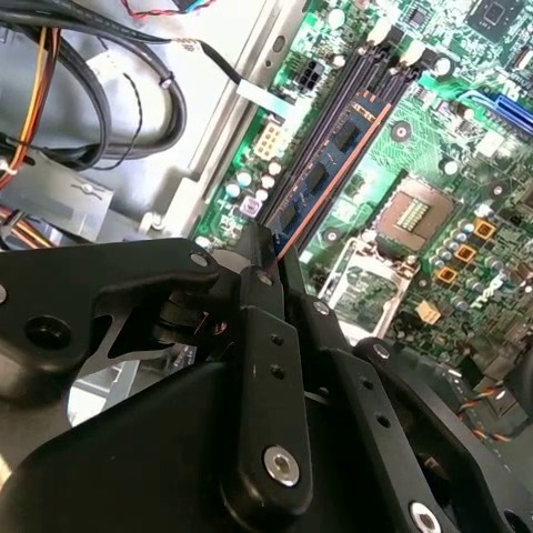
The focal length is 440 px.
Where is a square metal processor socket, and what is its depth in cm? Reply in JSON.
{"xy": [411, 211], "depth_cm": 27.8}
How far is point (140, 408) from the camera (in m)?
0.069
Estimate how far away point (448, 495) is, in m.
0.087
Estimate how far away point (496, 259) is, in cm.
28.9
